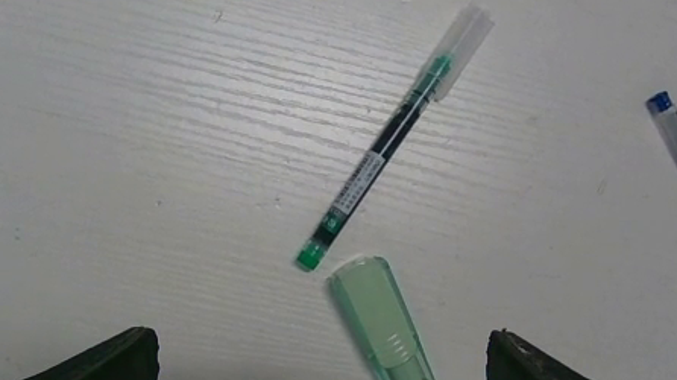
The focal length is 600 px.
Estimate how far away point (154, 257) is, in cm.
25.4
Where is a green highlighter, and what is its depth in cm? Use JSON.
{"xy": [363, 288], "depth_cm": 26.1}
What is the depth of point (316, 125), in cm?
26.3
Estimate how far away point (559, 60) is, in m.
0.283
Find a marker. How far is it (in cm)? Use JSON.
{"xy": [471, 26], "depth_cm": 27.3}
